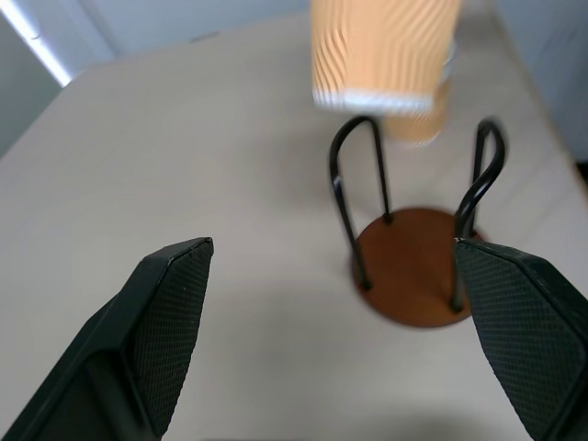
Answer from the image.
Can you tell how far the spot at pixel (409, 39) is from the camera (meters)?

Approx. 0.137 m

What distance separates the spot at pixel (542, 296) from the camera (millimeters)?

Approx. 67 mm

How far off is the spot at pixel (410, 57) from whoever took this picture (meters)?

Approx. 0.141 m

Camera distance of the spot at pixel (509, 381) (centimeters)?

Approx. 7.8 cm

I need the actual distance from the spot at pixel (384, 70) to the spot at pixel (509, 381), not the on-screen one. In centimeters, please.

Approx. 11.6 cm

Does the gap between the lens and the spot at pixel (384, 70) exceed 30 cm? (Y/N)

N

